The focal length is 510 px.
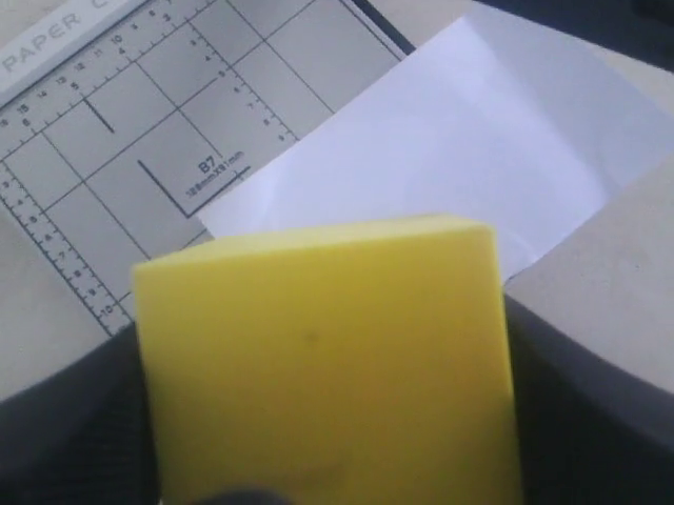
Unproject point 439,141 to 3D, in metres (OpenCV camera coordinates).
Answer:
(0.048, -0.039, 0.223)

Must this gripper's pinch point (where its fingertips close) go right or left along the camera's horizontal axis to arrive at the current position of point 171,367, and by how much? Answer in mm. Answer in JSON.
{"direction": "left", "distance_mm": 28}

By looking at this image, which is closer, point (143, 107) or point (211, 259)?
point (211, 259)

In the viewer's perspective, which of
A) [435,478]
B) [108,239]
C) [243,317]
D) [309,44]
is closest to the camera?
[435,478]

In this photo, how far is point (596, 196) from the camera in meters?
0.220

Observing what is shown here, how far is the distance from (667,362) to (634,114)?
0.388ft

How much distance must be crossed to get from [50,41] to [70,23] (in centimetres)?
1.2

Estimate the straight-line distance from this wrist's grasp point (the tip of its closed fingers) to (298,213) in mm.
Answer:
100

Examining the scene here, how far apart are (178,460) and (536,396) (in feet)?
0.203

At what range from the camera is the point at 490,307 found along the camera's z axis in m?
0.091

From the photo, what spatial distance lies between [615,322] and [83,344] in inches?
9.87

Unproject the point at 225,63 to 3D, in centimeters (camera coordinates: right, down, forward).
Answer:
(-4.7, -7.6, 23.2)

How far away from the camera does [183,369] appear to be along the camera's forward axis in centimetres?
8.9

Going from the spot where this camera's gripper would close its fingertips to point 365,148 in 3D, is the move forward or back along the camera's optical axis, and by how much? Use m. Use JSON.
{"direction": "forward", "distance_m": 0.100}

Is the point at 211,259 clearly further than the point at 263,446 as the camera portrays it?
Yes

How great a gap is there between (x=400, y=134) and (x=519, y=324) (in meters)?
0.137

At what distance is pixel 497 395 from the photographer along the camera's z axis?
0.090 meters

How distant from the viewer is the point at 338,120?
0.225 meters

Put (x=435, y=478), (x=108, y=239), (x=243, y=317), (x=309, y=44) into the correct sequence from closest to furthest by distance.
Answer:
(x=435, y=478) → (x=243, y=317) → (x=108, y=239) → (x=309, y=44)

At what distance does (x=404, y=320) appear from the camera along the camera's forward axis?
0.287 ft

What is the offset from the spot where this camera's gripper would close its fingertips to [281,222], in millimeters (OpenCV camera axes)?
(-20, -31, 92)

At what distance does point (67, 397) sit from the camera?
80 millimetres

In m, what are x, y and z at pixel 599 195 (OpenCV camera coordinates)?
(0.116, -0.015, 0.220)

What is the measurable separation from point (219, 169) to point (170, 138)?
0.087 ft

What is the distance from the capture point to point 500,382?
0.297ft

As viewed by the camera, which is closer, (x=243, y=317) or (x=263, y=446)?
(x=263, y=446)

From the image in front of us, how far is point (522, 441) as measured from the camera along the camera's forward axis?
9.4 centimetres
